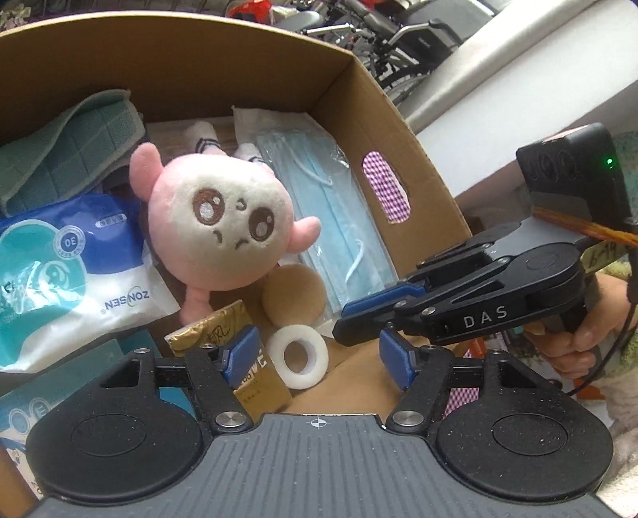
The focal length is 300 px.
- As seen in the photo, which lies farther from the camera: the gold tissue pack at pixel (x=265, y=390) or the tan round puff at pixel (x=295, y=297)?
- The tan round puff.
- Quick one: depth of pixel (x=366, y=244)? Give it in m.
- 0.274 m.
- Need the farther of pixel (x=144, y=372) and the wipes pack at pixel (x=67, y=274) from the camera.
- The wipes pack at pixel (x=67, y=274).
